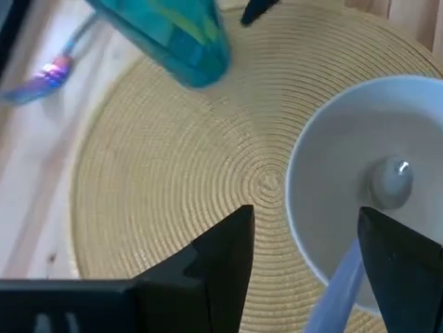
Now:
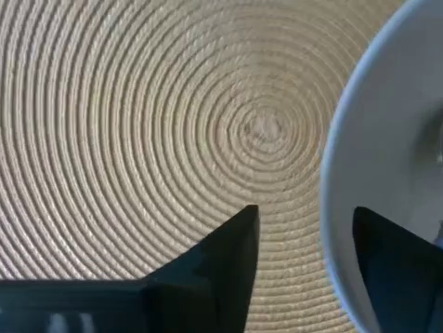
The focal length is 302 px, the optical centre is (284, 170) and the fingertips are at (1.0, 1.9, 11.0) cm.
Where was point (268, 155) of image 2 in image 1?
[272, 198]
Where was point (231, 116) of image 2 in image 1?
[250, 176]
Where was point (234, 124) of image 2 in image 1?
[252, 180]
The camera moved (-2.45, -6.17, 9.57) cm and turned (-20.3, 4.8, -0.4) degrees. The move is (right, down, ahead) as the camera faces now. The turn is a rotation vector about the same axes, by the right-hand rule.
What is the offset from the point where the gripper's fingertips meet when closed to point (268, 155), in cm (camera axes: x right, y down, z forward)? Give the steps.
Match in image 1: (272, 198)
Lens distortion: small
Corrected for the turn = (272, 198) rotated by (20.3, -4.8, 0.4) degrees = (246, 89)
Parallax in y = 89 - 155 = -66 px
Pixels from centre = 89 - 170 = -81 px
Depth = (focal length × move down - pixels from centre × move ahead) / parallax = (302 × (-6.17) - (-81) × 9.57) / (-66) = (-1863.34 - (-775.17)) / (-66) = -1088.17 / (-66) = 16.5 cm
Right of the camera = (x - centre x) × depth / focal length = (268 - 284) × 16.5 / 302 = -0.9 cm
Down from the camera = (y - centre y) × depth / focal length = (155 - 170) × 16.5 / 302 = -0.8 cm
Offset = (right, down, depth) - fingertips = (-0.9, -0.8, 16.5) - (1.0, 1.9, 11.0) = (-1.9, -2.7, 5.5) cm
Would the fingertips close on that exact spot? no
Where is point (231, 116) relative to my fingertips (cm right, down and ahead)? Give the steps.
Match in image 1: (250, 176)
Lens distortion: small
Corrected for the turn = (250, 176) rotated by (20.3, -4.8, 0.4) degrees = (221, 64)
Parallax in y = 64 - 116 = -52 px
Pixels from centre = 64 - 170 = -106 px
Depth = (focal length × move down - pixels from centre × move ahead) / parallax = (302 × (-6.17) - (-106) × 9.57) / (-52) = (-1863.34 - (-1014.42)) / (-52) = -848.92 / (-52) = 16.3 cm
Right of the camera = (x - centre x) × depth / focal length = (231 - 284) × 16.3 / 302 = -2.9 cm
Down from the camera = (y - centre y) × depth / focal length = (116 - 170) × 16.3 / 302 = -2.9 cm
Offset = (right, down, depth) - fingertips = (-2.9, -2.9, 16.3) - (1.0, 1.9, 11.0) = (-3.9, -4.8, 5.3) cm
Would the fingertips close on that exact spot? no
